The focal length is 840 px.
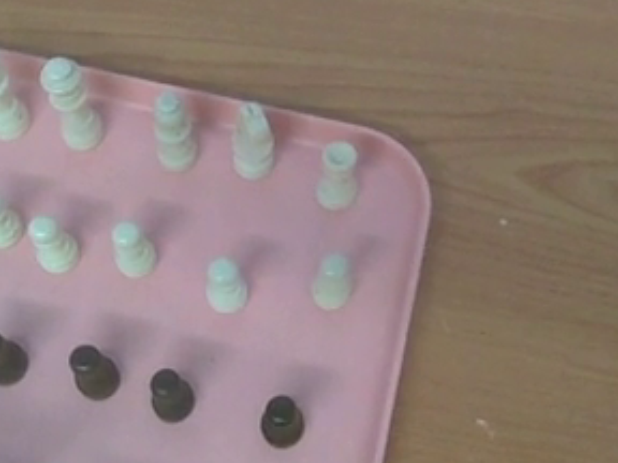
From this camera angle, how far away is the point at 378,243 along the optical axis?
0.341 meters

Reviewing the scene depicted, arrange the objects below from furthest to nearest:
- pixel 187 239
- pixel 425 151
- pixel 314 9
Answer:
1. pixel 314 9
2. pixel 425 151
3. pixel 187 239

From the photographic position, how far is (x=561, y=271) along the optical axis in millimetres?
341

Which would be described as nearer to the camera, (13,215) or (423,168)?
(13,215)

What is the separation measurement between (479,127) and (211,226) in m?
0.126

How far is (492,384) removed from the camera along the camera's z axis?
31.9 centimetres

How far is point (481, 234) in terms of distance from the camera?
1.138 ft

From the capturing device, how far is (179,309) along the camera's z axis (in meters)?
0.326

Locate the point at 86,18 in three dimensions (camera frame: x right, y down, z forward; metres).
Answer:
(-0.104, -0.100, 0.391)

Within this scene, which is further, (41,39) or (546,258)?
(41,39)

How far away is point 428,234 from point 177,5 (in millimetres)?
163

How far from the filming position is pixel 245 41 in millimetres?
387

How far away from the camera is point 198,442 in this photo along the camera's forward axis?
0.304 m

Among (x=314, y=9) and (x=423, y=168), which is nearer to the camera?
(x=423, y=168)

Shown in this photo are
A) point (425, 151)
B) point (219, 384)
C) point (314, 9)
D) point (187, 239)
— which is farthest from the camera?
point (314, 9)

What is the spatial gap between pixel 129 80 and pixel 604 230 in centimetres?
21.0

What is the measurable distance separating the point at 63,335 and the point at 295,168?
11.5 cm

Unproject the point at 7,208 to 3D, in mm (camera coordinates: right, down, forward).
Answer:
(-117, -9, 326)

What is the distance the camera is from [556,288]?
33.8 centimetres

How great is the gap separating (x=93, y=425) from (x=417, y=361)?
122 mm

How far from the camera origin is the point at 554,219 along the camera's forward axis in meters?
0.351

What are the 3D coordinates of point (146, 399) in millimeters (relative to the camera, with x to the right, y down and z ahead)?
(-59, 62, 311)
